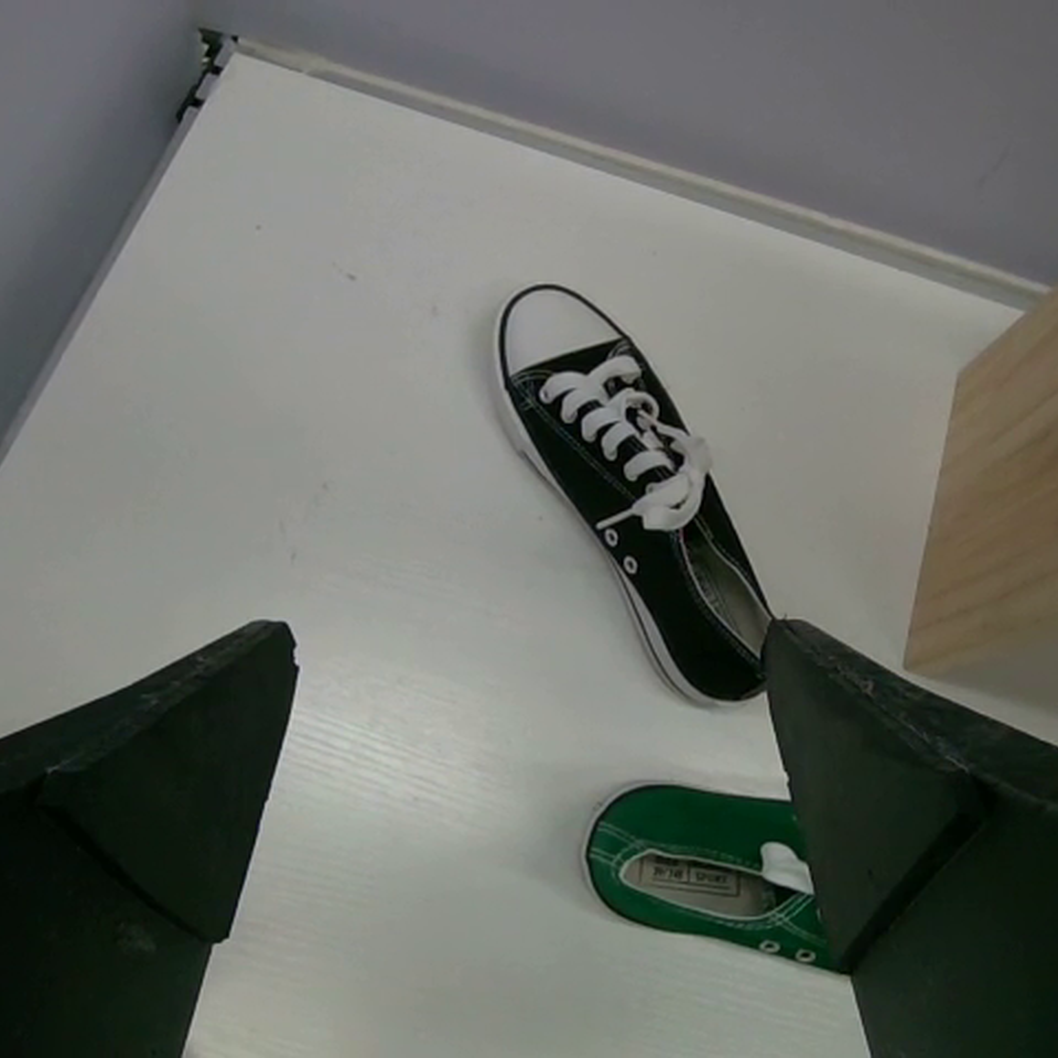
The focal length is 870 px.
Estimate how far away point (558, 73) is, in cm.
52.6
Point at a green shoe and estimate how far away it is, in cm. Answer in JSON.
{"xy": [679, 858], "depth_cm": 36.7}
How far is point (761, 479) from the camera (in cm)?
49.9
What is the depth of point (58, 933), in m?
0.08
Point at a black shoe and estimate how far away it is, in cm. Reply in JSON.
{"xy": [591, 417], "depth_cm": 42.6}
